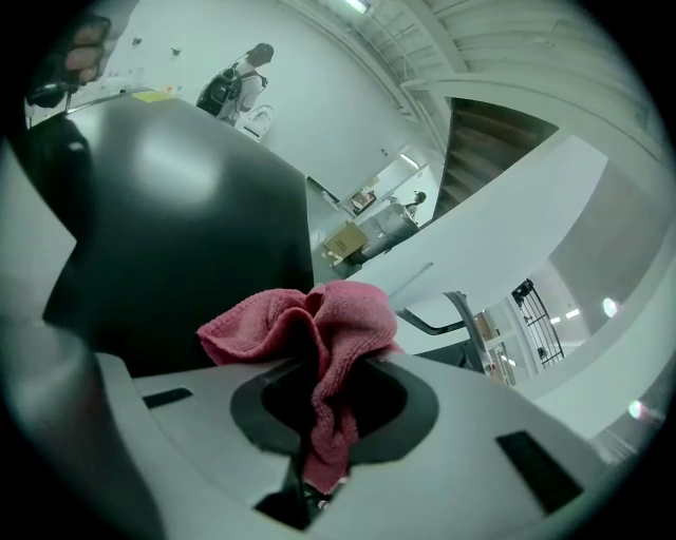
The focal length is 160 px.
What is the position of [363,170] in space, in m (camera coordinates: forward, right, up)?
(3.218, 0.619, 2.130)

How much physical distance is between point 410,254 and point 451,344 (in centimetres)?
60.7

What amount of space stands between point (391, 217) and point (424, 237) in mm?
1387

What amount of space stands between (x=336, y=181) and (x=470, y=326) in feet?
11.792

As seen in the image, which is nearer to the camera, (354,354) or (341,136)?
(354,354)

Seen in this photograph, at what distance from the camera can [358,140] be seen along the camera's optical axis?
2708 millimetres

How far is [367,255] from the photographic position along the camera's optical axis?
2.384m

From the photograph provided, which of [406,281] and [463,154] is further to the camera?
[463,154]

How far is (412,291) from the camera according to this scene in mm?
1169

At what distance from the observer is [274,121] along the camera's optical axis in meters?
2.279

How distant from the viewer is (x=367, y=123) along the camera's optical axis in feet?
7.972

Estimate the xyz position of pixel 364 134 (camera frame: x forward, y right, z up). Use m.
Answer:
(2.599, 0.569, 2.592)

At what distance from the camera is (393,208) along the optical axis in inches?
85.99

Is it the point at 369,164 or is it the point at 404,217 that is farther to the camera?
the point at 369,164

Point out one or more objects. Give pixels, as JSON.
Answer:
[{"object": "cloth", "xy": [322, 322]}]

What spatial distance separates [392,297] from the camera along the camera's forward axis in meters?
1.207

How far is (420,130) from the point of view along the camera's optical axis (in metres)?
2.423

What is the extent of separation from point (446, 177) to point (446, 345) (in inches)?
93.94
